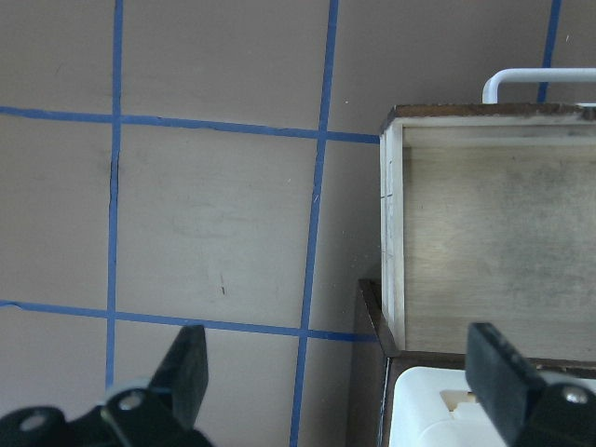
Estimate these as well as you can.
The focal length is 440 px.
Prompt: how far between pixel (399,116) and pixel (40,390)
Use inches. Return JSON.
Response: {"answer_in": 21.7}

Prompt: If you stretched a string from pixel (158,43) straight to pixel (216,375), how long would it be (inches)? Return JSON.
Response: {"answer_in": 15.7}

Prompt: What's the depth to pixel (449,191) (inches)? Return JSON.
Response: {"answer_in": 15.3}

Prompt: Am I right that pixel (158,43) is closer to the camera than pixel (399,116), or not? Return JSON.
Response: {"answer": false}

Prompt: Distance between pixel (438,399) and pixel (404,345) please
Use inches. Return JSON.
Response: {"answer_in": 2.7}

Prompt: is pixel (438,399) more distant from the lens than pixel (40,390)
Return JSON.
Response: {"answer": false}

